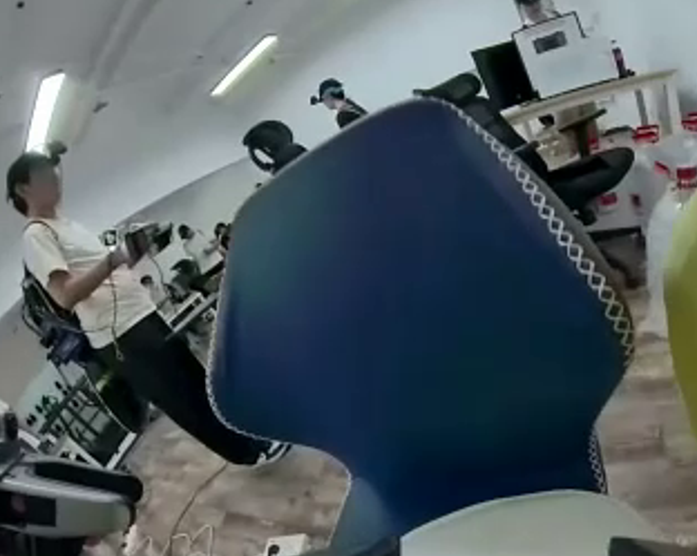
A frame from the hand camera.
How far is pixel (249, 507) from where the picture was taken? It's 151 cm away.
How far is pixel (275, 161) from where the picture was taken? It's 145 cm away.
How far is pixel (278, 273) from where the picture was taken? It's 38 cm away.
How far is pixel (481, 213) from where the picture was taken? It's 22 cm away.
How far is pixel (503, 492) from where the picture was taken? It's 31 cm away.
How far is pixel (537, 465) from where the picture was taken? It's 30 cm away.
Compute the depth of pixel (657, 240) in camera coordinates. Somewhere near 71 cm.
